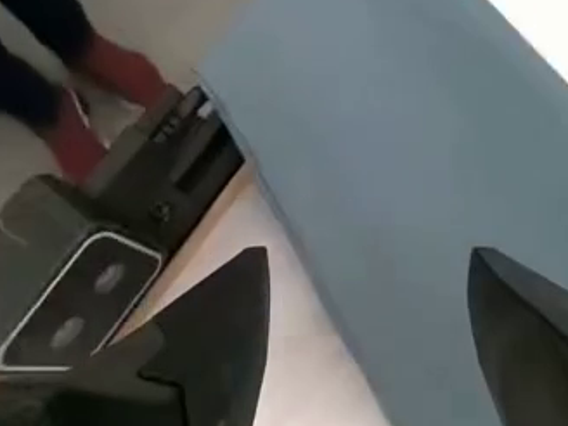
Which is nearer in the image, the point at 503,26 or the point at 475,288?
the point at 475,288

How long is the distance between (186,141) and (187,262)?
0.04 meters

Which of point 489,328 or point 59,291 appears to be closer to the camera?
point 489,328

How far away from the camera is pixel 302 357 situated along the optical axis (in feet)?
0.58

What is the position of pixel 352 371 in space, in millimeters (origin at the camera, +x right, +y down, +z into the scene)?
(21, 49, 175)

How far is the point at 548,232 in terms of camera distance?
162 mm

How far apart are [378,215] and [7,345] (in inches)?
4.01

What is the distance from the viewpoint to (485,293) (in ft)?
0.31

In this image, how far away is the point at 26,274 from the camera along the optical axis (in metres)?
0.14

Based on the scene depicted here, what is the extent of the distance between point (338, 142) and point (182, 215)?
0.176ft

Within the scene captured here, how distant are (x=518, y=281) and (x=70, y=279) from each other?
0.10 metres

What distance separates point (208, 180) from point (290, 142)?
3.2 centimetres

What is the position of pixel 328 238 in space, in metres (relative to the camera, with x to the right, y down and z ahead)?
(0.013, 0.007, 0.165)

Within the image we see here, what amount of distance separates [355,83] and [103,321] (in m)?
0.10

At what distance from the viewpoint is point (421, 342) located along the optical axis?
16.3cm

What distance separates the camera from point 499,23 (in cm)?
17.3

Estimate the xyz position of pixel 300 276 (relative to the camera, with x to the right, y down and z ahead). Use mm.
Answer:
(6, 20, 182)

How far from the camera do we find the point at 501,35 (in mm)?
172

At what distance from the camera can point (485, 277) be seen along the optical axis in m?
0.10

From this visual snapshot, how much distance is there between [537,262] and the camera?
162 millimetres

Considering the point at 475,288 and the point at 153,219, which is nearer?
the point at 475,288
